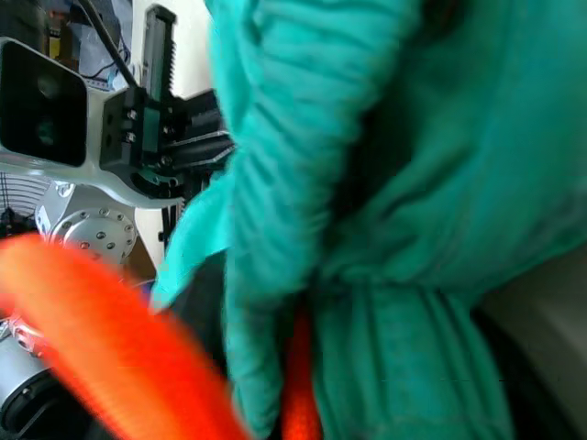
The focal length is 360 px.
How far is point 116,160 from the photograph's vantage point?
0.15 metres

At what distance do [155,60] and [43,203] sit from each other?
0.447 ft

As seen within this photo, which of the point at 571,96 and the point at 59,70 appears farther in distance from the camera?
the point at 59,70

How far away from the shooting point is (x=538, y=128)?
0.07m

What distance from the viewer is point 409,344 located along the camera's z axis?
0.199ft

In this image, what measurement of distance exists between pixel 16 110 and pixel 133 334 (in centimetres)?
11.9

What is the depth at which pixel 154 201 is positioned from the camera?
0.585ft

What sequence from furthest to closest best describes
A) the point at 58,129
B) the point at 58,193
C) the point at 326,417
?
the point at 58,193 > the point at 58,129 > the point at 326,417

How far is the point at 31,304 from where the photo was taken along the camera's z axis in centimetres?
6.2

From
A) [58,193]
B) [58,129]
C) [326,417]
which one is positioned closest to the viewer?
[326,417]

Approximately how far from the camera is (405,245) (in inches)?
2.49

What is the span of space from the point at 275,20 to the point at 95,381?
0.205 feet

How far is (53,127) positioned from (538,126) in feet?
0.53

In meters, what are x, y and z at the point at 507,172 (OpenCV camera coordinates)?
(0.039, -0.008, 0.065)

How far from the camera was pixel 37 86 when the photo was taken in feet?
0.45

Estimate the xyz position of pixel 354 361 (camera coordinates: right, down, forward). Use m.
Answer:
(0.010, 0.025, 0.061)

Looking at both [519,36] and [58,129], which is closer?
[519,36]

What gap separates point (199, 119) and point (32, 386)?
27.9 cm

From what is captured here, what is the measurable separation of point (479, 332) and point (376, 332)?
1.7cm

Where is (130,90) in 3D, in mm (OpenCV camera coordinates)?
(-70, -54, 155)

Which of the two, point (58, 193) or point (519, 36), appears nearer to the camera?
point (519, 36)

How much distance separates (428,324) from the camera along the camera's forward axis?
0.204 feet

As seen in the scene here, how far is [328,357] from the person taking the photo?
62 millimetres
